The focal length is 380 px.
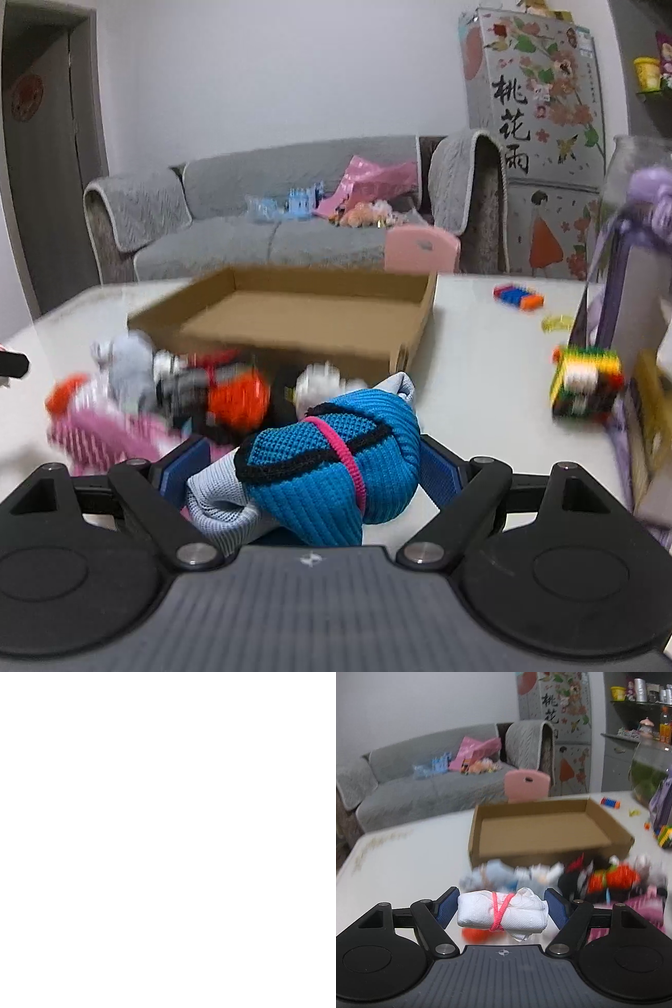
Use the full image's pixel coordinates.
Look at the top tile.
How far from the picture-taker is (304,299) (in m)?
0.542

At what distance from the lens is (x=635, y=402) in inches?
8.96

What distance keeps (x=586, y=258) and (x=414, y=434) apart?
1559 mm

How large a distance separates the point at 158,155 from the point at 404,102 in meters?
1.320

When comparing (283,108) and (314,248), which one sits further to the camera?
(283,108)

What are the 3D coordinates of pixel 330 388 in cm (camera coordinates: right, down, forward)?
(-0.3, 3.1, 22.9)

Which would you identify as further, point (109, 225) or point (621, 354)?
point (109, 225)

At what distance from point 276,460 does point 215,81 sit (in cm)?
209.3

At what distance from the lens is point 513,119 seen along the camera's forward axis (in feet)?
3.683

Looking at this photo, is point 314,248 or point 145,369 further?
point 314,248

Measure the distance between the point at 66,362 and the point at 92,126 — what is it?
2010mm

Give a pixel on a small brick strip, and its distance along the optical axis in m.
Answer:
(518, 299), 0.478 m

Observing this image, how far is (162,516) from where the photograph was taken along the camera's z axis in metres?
0.065

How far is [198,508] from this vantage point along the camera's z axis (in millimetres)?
105

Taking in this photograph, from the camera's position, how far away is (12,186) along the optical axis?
171.6 centimetres

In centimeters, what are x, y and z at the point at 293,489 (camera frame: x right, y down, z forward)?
(-1.2, 4.3, 10.1)

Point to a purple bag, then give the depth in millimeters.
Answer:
[638,290], 246 millimeters

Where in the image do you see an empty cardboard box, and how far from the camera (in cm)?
[298,321], 47.6 cm

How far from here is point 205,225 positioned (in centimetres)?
166.9

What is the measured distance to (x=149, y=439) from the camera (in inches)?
7.49
